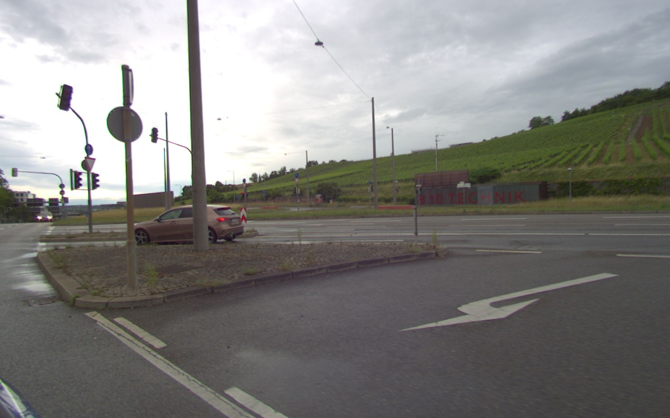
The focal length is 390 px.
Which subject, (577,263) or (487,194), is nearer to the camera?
(577,263)

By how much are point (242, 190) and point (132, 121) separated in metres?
47.4

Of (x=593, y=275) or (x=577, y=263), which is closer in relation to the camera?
(x=593, y=275)

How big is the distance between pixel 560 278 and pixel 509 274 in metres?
0.78

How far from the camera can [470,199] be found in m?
57.3

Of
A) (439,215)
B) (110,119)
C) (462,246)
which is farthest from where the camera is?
(439,215)

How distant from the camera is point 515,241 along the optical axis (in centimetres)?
1163

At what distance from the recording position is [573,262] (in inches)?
321

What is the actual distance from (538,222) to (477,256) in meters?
9.52

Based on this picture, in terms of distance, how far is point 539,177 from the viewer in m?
57.6

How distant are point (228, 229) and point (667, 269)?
11541 mm

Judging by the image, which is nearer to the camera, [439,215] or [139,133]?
[139,133]

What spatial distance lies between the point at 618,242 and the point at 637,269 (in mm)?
3706

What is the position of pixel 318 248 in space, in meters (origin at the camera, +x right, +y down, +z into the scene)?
(-0.43, 1.01, 10.20)

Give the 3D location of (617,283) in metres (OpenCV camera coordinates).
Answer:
(4.48, 1.14, 6.38)

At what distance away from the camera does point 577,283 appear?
637 centimetres

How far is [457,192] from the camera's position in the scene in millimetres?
58648

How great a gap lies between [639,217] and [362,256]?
14.5 metres

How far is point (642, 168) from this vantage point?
49.7 metres

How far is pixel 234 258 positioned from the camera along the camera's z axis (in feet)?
29.1

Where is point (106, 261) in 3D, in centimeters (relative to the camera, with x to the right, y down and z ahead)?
(-552, 124, 914)

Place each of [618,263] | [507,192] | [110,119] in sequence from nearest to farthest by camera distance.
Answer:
[110,119] → [618,263] → [507,192]

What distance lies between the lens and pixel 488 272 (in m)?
7.33
